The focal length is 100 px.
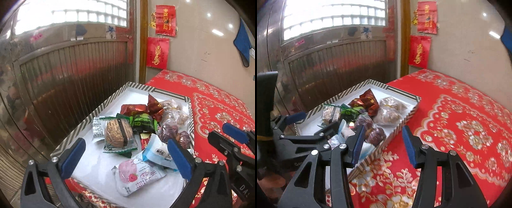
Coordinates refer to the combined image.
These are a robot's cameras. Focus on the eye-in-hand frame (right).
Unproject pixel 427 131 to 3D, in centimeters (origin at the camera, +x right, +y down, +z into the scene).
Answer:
(11.2, 6.8, 22.7)

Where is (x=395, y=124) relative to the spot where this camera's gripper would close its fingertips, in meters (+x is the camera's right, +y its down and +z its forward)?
(0.028, 0.009, 0.097)

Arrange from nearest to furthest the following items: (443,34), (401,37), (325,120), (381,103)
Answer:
(325,120) < (381,103) < (443,34) < (401,37)

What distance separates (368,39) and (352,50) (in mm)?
119

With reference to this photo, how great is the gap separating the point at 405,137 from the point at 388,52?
686 mm

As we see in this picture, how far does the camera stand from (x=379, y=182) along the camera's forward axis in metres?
0.137

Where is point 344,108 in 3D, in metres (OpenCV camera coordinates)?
(-0.106, 0.012, 0.252)

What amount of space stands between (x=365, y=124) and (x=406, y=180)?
138mm

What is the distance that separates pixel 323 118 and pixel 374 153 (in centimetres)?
15.0

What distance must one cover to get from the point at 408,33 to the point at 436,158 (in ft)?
2.704

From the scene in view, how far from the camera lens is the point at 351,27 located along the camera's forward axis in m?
0.377

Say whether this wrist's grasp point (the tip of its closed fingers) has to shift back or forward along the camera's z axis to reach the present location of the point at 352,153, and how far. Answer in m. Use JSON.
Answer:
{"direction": "back", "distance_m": 0.057}

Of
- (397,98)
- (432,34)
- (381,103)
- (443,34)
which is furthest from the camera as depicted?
(432,34)

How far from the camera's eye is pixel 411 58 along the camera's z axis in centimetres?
71.3

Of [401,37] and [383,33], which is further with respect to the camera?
[401,37]

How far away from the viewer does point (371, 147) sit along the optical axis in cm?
16.1

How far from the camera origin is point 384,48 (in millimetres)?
599

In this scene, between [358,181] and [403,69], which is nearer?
[358,181]

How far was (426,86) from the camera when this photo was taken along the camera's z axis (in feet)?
1.363

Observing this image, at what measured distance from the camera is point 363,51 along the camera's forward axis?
50.7cm

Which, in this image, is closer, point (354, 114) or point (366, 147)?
point (366, 147)

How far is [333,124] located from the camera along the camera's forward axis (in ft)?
0.448

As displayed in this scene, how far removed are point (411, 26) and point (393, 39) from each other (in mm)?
208

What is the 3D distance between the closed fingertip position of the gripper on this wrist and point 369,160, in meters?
0.077

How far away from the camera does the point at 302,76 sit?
0.325 metres

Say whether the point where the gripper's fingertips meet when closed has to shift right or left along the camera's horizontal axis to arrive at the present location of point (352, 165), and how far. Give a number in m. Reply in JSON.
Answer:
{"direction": "left", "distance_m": 0.025}

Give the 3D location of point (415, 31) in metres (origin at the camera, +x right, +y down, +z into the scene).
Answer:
(0.256, -0.574, 0.579)
